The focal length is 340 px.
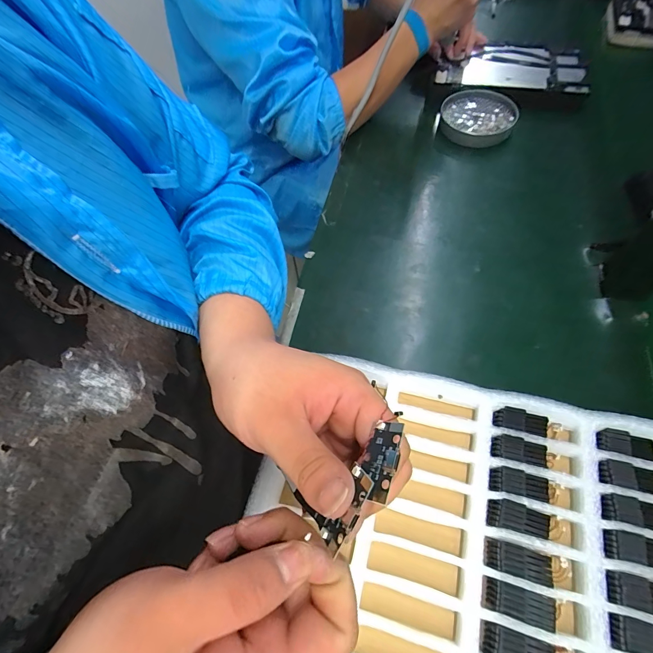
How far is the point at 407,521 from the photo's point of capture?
27.5cm

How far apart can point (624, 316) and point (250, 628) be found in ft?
1.497

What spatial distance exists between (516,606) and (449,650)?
5.3cm

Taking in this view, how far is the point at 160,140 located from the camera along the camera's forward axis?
24.3 centimetres

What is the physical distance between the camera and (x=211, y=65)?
565mm

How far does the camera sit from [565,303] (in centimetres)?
39.5

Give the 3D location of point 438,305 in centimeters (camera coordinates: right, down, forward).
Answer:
(13.2, -2.4, 40.4)

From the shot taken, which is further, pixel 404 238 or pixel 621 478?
pixel 404 238

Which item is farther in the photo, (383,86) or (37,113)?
(383,86)

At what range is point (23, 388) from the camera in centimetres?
16.4

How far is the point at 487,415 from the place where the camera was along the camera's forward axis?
0.286 m

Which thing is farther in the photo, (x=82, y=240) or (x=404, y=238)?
(x=404, y=238)

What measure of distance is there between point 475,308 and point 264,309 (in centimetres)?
26.4

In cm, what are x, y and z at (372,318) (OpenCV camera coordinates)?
(5.5, -1.0, 40.2)

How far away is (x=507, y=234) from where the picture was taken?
45.1cm

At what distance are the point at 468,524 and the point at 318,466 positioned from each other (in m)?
0.173

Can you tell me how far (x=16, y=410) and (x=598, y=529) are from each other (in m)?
0.370

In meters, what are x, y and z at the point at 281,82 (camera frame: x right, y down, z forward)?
(-0.062, -0.340, 0.473)

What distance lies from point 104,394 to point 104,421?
0.84 inches

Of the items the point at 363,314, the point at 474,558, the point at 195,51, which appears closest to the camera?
the point at 474,558

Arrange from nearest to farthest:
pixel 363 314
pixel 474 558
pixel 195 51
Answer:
pixel 474 558 → pixel 363 314 → pixel 195 51

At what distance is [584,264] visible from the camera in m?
0.417

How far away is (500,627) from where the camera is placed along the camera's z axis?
227 mm
